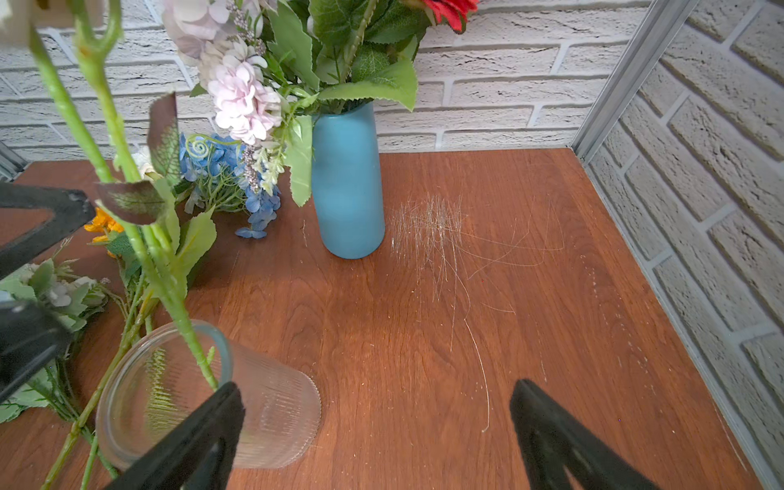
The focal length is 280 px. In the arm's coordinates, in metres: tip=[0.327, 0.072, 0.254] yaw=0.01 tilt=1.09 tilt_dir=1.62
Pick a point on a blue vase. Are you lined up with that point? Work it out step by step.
Blue vase: pixel (347, 182)
Where the gripper would land if lowered straight down: (388, 431)
Gap right in the picture ≈ -0.035 m
Gap up in the picture ≈ 0.207 m
Picture right, in the arm's axes = (cos(yaw), sin(yaw)) = (cos(0.01), sin(0.01)) = (1.000, 0.010)
Picture up, in the arm's axes = (-sin(yaw), cos(yaw)) = (-0.010, 1.000)
Move = gap right * picture right + gap up * picture up = -0.035 * (1.000, 0.010) + 0.207 * (-0.010, 1.000) = (-0.037, 0.207) m
New position = tip + move = (0.327, 0.072) + (-0.037, 0.207) = (0.290, 0.279) m
Distance to move = sqrt((-0.037)^2 + 0.207^2) = 0.210 m
Lined up (within 0.02 m)? 0.210 >= 0.02, so no
